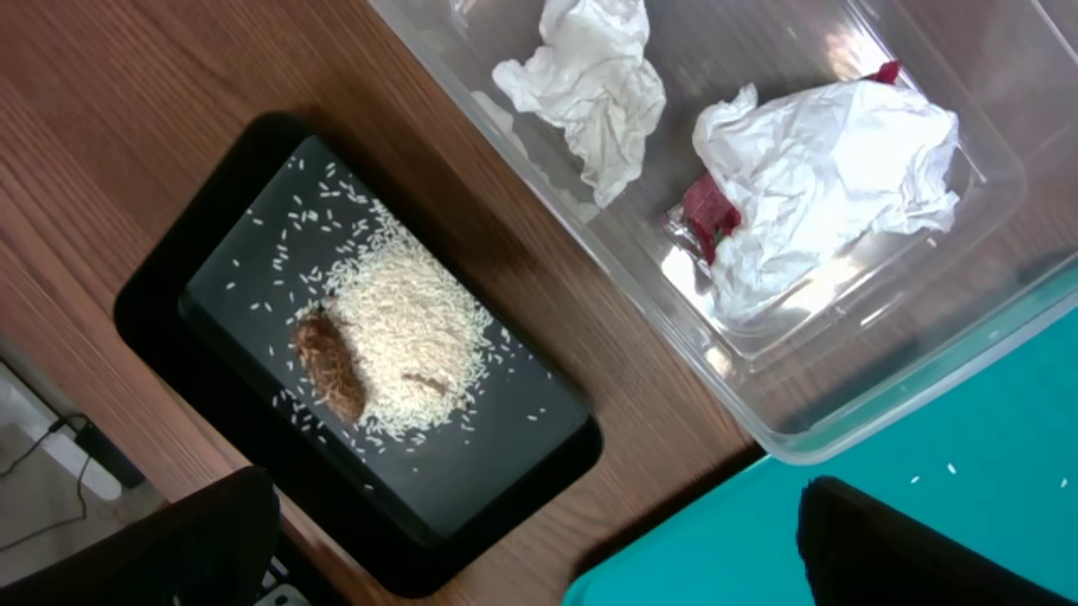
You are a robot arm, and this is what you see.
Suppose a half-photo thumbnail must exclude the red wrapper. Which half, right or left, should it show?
left

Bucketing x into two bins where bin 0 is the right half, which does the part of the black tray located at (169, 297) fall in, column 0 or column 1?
column 1

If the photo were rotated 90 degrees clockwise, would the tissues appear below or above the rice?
below

